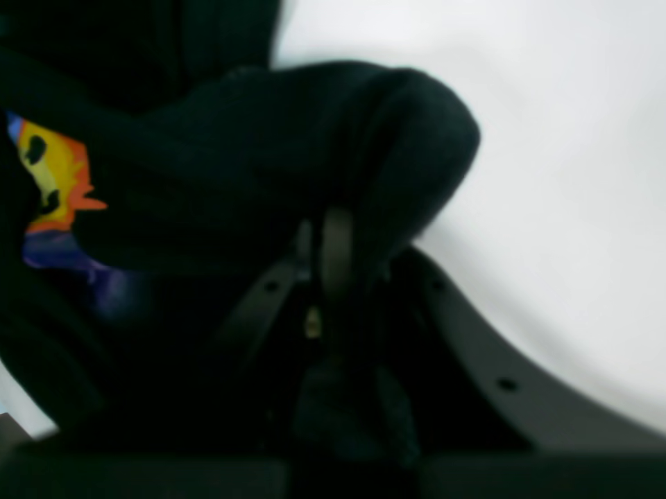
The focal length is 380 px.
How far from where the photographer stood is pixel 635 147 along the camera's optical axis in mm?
136

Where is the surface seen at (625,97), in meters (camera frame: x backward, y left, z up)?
(-0.135, -0.109, 0.057)

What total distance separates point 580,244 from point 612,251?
12 millimetres

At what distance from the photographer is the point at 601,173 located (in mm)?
142

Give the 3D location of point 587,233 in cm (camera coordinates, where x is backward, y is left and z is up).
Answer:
(-14.8, -10.3, 0.6)

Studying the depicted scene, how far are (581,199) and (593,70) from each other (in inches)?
1.91

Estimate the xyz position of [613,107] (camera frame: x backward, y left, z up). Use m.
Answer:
(-0.137, -0.106, 0.054)

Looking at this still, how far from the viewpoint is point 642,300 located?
144 mm

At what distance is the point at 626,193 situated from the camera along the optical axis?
0.459 ft

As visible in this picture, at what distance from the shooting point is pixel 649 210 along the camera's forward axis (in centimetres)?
13.8

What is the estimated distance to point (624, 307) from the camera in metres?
0.147

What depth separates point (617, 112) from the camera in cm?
13.7

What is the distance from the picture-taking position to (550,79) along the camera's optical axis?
14.4cm

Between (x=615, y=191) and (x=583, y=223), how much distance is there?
0.64 inches

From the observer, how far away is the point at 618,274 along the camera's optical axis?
14.6cm
